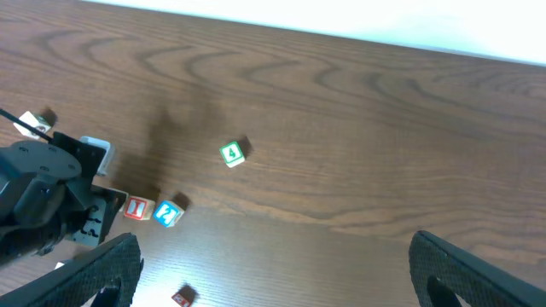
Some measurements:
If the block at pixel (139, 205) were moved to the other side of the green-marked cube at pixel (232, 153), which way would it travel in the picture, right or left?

Right

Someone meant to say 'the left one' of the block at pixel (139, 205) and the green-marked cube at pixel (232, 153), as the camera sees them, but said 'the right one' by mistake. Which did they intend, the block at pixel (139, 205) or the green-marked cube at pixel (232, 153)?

The block

